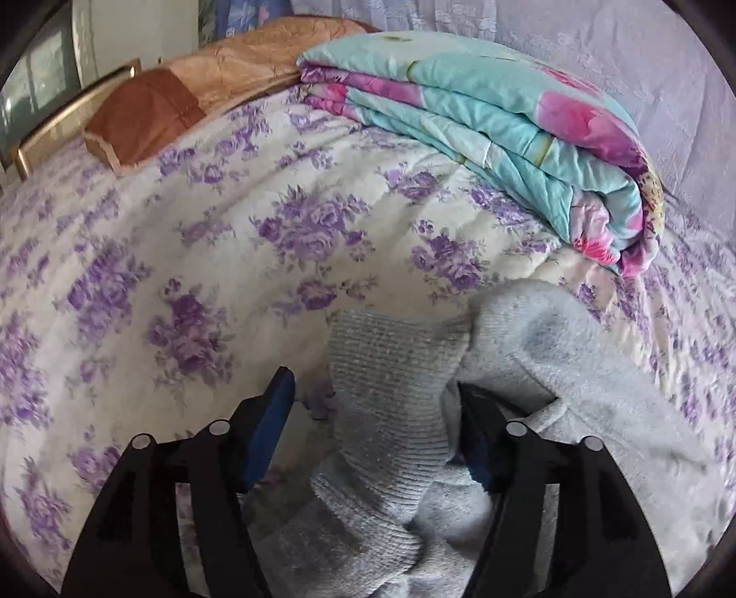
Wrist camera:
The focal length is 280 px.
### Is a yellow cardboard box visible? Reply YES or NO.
NO

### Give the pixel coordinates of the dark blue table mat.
I can't tell, because I don't see any dark blue table mat.

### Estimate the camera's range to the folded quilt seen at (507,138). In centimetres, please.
19.7 cm

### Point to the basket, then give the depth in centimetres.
I can't find the basket in this picture.

